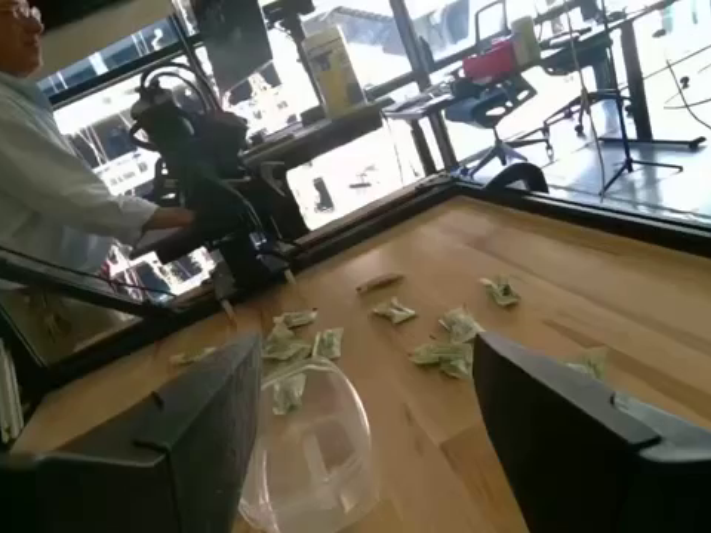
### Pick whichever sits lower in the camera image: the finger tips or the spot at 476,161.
In the camera image, the finger tips appear lower than the spot at 476,161.

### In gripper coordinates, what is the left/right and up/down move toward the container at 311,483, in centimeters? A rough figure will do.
To line the gripper up with the container at 311,483 in its own frame, it should move 2 cm left and 21 cm down.

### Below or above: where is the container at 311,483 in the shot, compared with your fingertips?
The container at 311,483 appears below the fingertips in the shot.

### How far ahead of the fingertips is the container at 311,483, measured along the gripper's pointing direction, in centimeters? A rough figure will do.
The forward distance from the fingertips along the approach axis to the container at 311,483 is 17 cm.

